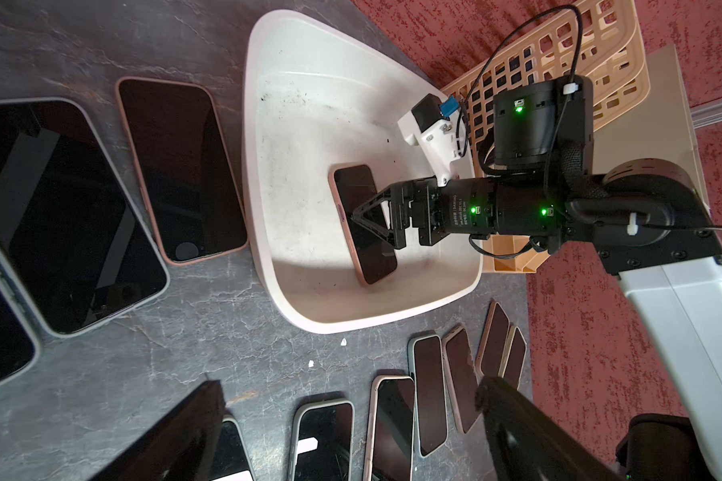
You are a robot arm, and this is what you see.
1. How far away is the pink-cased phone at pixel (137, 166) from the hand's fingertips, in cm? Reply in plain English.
roughly 23.7 cm
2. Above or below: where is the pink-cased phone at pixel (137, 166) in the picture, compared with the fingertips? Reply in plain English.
The pink-cased phone at pixel (137, 166) appears above the fingertips in the picture.
